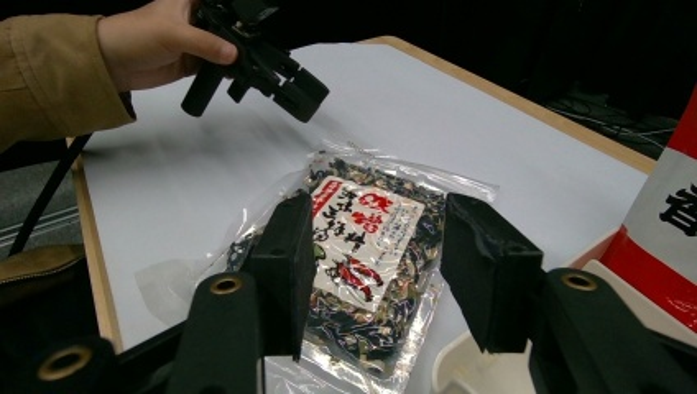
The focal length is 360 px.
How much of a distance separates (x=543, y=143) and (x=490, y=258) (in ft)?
1.356

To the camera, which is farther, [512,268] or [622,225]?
[622,225]

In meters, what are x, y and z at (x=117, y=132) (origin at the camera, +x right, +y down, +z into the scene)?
(-0.278, -0.079, 0.429)

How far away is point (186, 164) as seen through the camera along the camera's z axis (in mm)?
385

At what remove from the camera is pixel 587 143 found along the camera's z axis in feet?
1.467

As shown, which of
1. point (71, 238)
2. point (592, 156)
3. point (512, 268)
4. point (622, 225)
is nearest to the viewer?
point (512, 268)

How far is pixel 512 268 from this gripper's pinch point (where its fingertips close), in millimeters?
49

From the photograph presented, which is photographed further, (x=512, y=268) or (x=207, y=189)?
(x=207, y=189)

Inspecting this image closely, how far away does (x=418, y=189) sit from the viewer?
0.340 m

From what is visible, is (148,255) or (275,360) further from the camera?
(148,255)

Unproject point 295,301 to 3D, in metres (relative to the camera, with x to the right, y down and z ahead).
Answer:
(-0.011, 0.021, 0.072)

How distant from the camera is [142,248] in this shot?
302 mm

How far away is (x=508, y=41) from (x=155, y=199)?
5.106 feet

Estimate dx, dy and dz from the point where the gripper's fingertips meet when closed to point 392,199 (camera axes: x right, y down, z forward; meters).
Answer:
(0.032, -0.004, 0.217)

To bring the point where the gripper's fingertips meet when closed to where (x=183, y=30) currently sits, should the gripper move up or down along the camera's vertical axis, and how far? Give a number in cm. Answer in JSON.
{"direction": "up", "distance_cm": 15.1}

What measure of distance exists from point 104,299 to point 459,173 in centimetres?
34.5

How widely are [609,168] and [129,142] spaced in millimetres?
546

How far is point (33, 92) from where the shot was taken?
0.303 meters

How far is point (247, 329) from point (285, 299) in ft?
0.052

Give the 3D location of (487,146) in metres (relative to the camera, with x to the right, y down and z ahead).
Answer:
(0.164, -0.059, 0.420)

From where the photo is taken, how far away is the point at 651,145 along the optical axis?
1.595 metres

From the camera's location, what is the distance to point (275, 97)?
0.335 meters

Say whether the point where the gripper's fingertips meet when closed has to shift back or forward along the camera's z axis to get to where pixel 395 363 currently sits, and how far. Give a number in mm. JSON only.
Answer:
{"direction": "forward", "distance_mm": 112}

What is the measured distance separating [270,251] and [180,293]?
0.228m

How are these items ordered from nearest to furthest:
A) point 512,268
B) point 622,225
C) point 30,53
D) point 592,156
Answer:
point 512,268 → point 622,225 → point 30,53 → point 592,156

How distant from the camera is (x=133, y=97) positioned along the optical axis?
19.28 inches

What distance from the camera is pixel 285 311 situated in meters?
0.072
